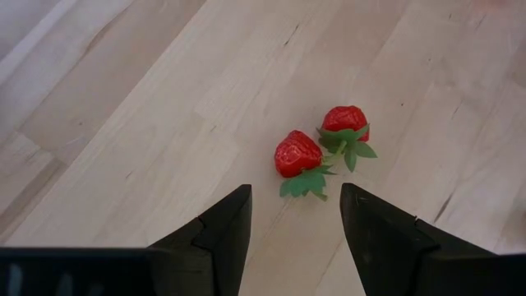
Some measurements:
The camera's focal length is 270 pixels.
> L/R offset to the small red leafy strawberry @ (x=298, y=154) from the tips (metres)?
right 0.010
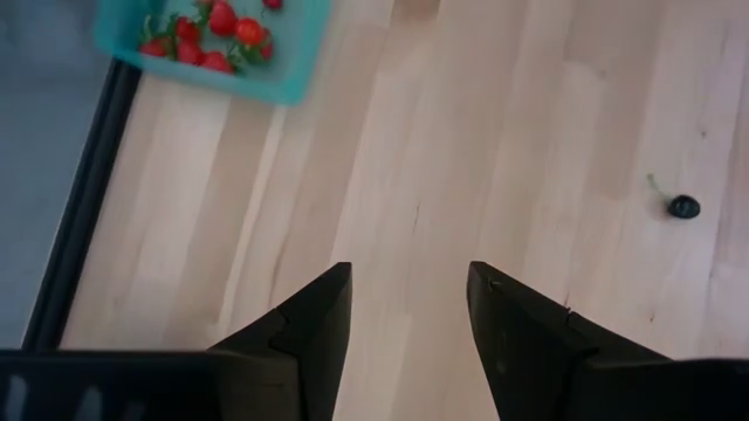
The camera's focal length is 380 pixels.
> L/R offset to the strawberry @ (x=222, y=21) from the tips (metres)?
left 0.165
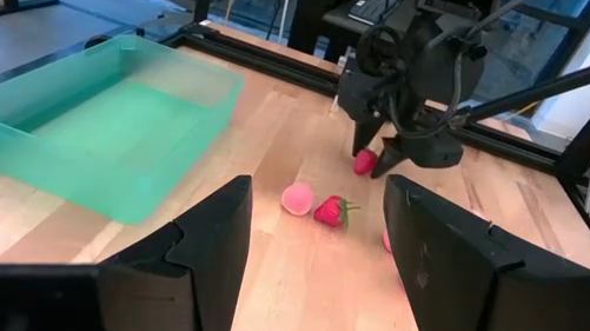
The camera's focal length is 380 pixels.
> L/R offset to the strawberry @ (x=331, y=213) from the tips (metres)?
right 0.037
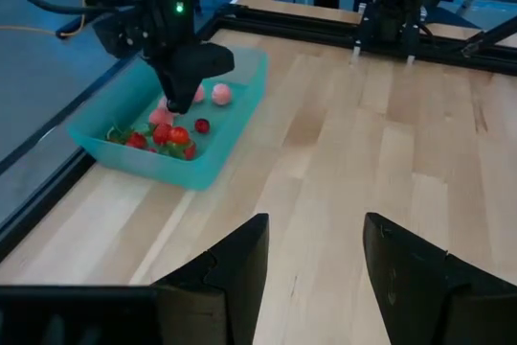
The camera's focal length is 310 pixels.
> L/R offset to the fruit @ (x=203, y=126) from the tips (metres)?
left 0.140
